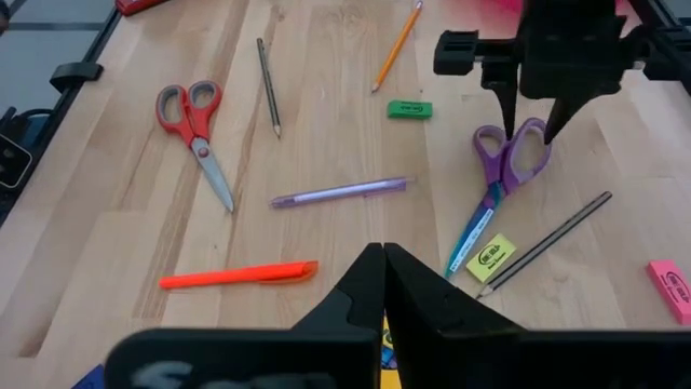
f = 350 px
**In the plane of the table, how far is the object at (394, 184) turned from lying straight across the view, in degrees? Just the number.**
9

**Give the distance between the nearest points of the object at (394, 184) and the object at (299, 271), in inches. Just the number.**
2.3

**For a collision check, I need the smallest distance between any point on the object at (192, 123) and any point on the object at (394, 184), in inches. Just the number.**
1.4

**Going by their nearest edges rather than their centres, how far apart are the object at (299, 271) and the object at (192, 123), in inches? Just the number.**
2.5

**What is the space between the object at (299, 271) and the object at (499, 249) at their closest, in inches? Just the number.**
5.0

